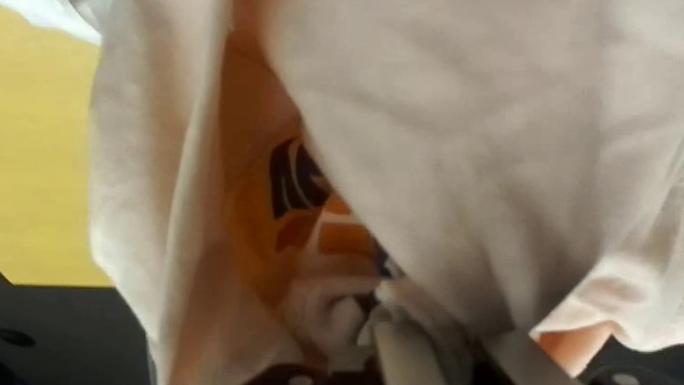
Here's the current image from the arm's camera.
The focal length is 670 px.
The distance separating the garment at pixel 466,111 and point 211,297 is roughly 0.066 metres.
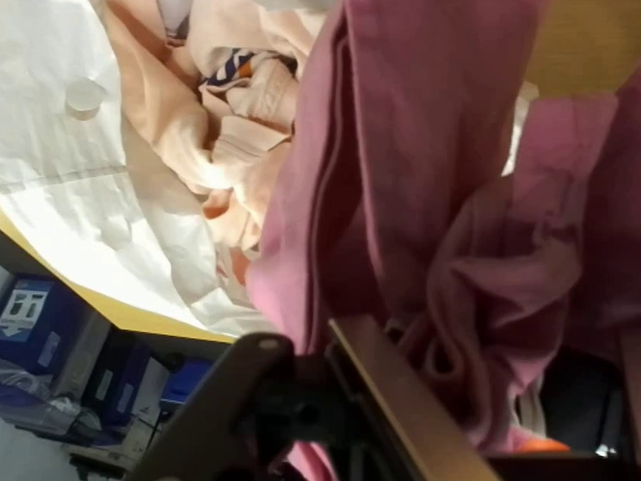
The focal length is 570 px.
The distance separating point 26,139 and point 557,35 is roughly 0.320 metres.
